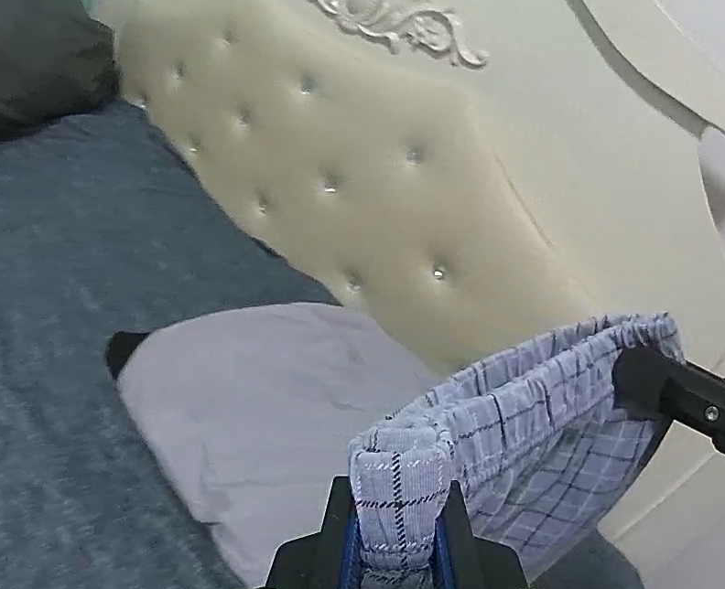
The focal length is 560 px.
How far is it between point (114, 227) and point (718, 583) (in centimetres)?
100.2

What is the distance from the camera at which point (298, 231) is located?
2.618ft

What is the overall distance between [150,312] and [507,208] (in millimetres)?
440

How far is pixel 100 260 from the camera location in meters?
0.705

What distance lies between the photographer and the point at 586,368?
16.9 cm

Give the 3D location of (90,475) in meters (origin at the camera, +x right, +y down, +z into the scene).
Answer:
(-0.261, 0.165, 0.474)

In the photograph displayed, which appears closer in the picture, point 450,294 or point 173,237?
point 450,294

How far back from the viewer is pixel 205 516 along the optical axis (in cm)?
41.3

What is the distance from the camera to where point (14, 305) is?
0.593 metres

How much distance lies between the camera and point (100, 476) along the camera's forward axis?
477 mm

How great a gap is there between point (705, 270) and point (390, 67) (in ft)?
1.406

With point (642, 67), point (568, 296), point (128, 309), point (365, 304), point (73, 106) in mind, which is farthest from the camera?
point (73, 106)

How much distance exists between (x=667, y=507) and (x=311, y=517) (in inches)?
16.91

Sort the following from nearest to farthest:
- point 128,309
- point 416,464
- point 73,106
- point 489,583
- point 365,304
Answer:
point 489,583
point 416,464
point 128,309
point 365,304
point 73,106

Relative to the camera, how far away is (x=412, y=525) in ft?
0.340

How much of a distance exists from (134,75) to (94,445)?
0.768 m

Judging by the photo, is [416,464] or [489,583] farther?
[416,464]

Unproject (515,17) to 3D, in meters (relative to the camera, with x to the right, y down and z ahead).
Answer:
(0.161, -0.304, 0.547)

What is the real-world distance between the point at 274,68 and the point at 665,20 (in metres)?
0.522

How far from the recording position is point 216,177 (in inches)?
34.88

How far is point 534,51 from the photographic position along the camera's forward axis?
1.794 feet

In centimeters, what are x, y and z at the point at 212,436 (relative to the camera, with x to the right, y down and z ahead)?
(-12.4, 11.5, 44.4)

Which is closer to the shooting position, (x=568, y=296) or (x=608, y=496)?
(x=608, y=496)
